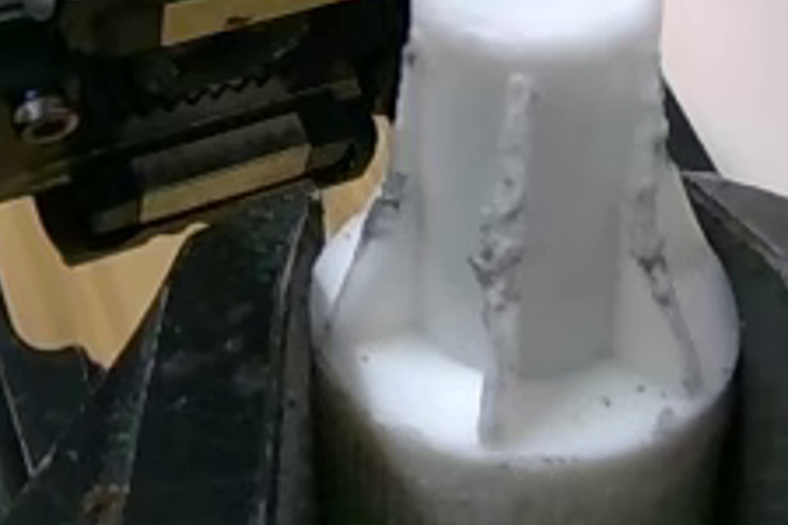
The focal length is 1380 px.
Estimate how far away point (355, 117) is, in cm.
15.6
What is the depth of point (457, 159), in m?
0.07
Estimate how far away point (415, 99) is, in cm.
7.6
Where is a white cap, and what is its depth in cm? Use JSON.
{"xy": [527, 313], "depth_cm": 7.4}
